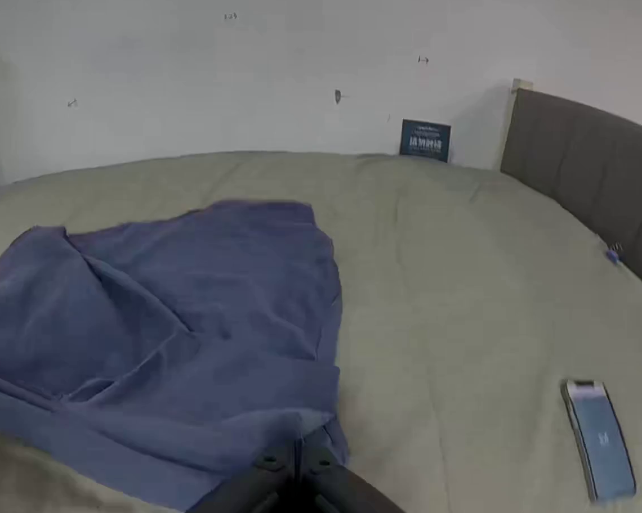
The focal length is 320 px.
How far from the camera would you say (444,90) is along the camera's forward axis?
959mm

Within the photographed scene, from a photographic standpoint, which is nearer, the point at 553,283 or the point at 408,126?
the point at 553,283

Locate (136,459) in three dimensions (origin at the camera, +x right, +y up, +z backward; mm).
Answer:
(-114, -122, -147)

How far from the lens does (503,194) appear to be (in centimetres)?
70.8

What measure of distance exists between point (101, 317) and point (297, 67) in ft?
3.145

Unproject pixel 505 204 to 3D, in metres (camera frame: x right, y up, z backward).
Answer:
(0.414, 0.128, -0.647)

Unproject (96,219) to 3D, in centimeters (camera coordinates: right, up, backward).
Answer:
(-44.5, 8.9, -53.6)

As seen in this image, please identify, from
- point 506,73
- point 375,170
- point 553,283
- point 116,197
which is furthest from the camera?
point 506,73

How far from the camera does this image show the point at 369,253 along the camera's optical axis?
44.6 centimetres

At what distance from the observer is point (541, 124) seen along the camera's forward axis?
0.745 metres

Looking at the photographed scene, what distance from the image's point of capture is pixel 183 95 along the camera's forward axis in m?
0.941

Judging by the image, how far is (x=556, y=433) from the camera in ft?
0.707

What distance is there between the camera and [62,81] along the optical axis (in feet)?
2.747

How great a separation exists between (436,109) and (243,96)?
641 mm

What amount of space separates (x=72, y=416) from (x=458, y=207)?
0.671 m

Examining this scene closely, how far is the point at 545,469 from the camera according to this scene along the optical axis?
188 mm

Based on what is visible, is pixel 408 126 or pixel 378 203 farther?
pixel 408 126

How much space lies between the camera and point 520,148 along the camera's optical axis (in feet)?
2.830

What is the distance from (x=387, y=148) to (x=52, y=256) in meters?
1.027

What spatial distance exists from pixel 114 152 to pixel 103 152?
5.1 centimetres

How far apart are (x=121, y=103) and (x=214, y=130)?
374mm

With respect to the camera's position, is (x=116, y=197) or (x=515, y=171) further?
(x=515, y=171)

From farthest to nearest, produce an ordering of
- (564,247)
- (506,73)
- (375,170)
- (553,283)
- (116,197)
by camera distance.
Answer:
(506,73), (375,170), (116,197), (564,247), (553,283)
